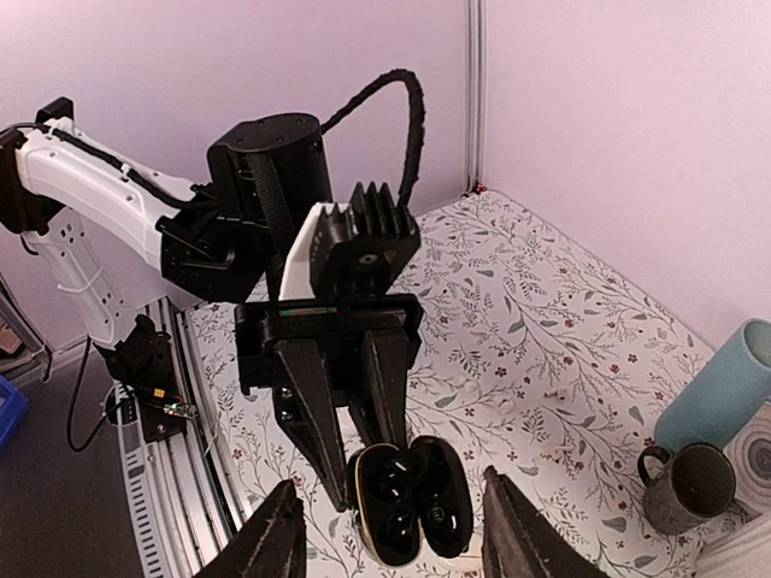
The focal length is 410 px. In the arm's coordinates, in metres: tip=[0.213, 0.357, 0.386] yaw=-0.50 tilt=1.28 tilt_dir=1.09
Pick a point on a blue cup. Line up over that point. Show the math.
Blue cup: at (729, 390)
Spot straight below the gripper: (406, 548)
Error right in the image ≈ 0.327 m
Error up in the image ≈ 0.119 m
Image right, in the arm's axes = (cos(yaw), sin(yaw)) = (cos(-0.50), sin(-0.50)) = (0.878, -0.479)
Image up, in the arm's axes = (-sin(yaw), cos(yaw)) = (0.479, 0.878)
Move = error right · image right + error up · image up = 0.327 · (0.878, -0.479) + 0.119 · (0.479, 0.878) = (0.344, -0.052) m
Target = tip + move = (0.213, 0.357) + (0.344, -0.052) = (0.557, 0.305) m
Length of the move = √(0.344² + (-0.052)²) = 0.348 m
Already lined up (within 0.02 m)? 0.348 ≥ 0.02, so no
